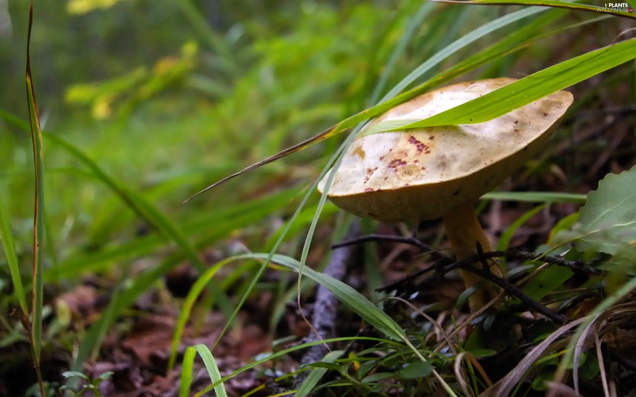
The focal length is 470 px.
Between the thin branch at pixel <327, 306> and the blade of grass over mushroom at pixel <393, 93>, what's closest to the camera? Looks like the blade of grass over mushroom.
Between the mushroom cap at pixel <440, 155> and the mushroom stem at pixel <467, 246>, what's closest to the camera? Looks like the mushroom cap.
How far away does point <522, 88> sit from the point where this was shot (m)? Estimated at 0.146 meters.
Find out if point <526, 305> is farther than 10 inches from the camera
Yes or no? no
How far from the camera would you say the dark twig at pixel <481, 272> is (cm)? Approximately 16.1 centimeters.
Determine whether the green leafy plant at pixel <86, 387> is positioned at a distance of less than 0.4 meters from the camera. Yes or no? yes
